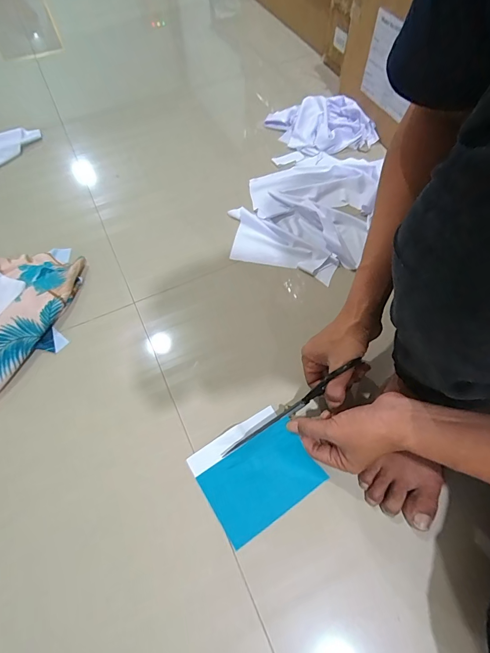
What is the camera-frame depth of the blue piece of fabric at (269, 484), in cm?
44.1
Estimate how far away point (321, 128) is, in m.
0.78
